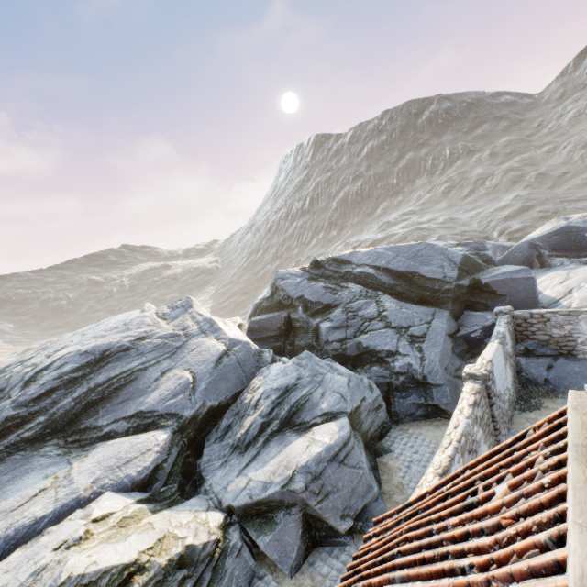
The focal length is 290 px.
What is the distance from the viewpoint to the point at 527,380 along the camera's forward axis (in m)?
12.4

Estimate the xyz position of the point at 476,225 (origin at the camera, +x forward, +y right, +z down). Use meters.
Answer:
(40.94, 25.52, -9.53)

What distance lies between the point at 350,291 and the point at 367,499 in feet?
34.5

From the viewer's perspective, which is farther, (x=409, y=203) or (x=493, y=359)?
(x=409, y=203)

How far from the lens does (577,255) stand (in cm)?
1798

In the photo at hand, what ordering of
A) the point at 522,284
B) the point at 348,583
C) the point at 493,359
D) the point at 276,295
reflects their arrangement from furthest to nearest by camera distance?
the point at 276,295 → the point at 522,284 → the point at 493,359 → the point at 348,583

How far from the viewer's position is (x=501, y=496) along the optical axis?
293cm

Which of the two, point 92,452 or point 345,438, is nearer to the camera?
point 345,438

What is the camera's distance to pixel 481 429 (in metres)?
8.12

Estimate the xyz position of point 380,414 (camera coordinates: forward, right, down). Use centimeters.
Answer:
(1180, 348, 485)

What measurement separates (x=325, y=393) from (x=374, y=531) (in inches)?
252

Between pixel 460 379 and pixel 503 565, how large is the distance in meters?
12.4

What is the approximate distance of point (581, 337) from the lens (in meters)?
11.9

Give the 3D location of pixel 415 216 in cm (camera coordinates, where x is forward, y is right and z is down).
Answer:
(5628, 2330, -1469)

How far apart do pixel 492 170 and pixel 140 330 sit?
68119 millimetres

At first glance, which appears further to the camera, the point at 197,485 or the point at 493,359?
the point at 197,485

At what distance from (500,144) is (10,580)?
87.8 metres

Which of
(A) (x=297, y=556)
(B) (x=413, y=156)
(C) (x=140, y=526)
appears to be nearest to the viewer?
(C) (x=140, y=526)

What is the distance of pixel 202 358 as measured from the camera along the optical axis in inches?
541

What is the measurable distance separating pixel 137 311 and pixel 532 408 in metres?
20.7

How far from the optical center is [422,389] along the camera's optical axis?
41.2 feet

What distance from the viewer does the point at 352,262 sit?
1889cm

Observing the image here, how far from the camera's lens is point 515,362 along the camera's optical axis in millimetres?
12688
